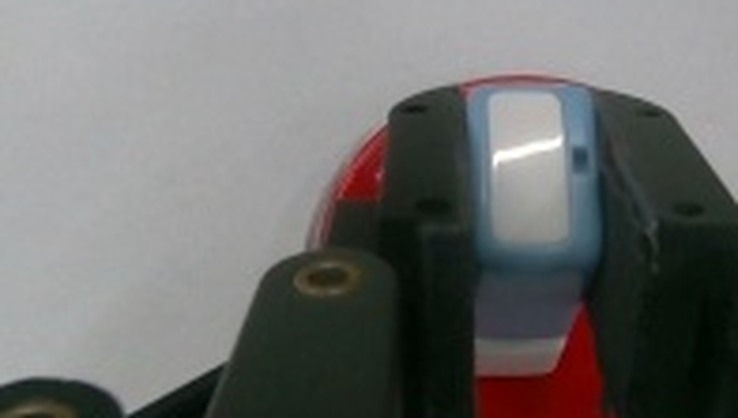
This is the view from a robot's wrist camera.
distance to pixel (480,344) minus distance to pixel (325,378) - 2.0 inches.
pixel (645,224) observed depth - 3.3 inches.
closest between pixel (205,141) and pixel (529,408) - Pixel (529,408).
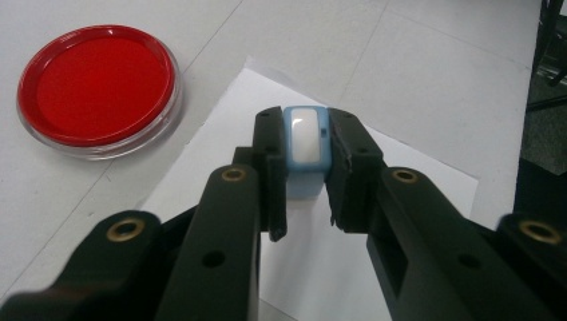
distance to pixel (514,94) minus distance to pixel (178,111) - 1.0 inches.
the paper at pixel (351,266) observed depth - 5.4 inches.
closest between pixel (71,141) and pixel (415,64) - Pixel (71,141).
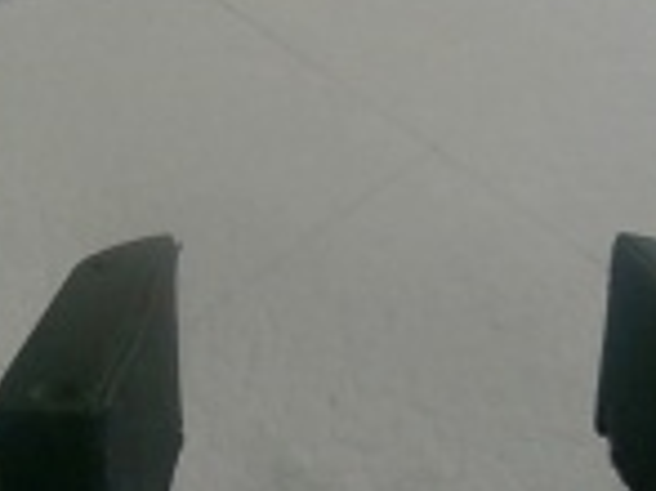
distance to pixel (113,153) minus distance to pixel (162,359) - 3.6 inches.
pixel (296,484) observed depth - 5.6 inches.
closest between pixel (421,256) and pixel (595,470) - Pixel (595,470).
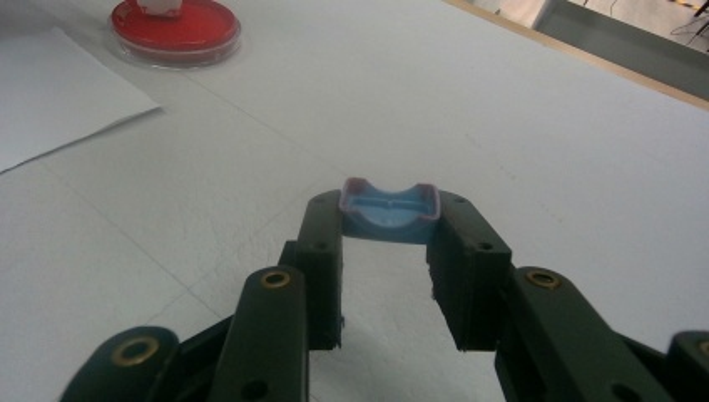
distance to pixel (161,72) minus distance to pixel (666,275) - 1.3 inches.
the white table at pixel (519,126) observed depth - 10.0 inches.
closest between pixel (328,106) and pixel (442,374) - Pixel (442,374).
